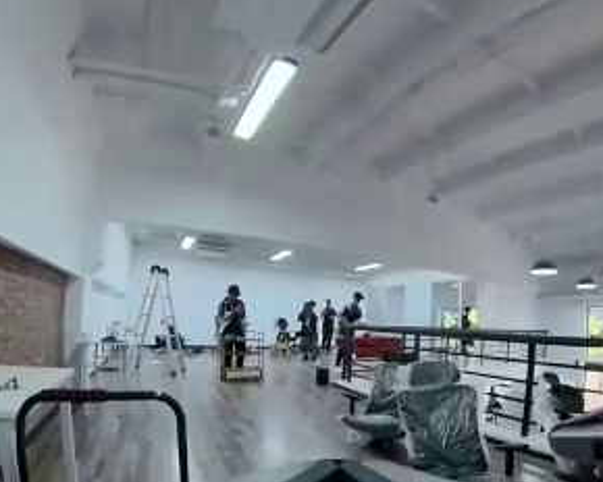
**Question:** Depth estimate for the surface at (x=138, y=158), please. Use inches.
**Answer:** 147.8 in or so.

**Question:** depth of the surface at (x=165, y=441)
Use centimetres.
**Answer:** 214.5 cm, roughly.

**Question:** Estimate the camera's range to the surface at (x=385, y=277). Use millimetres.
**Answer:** I'd estimate 5492 mm.

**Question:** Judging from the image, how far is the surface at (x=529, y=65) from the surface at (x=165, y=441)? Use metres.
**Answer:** 4.858 m or so.

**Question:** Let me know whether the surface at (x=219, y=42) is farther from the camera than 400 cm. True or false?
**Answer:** False

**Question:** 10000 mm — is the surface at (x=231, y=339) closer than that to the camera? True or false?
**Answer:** True

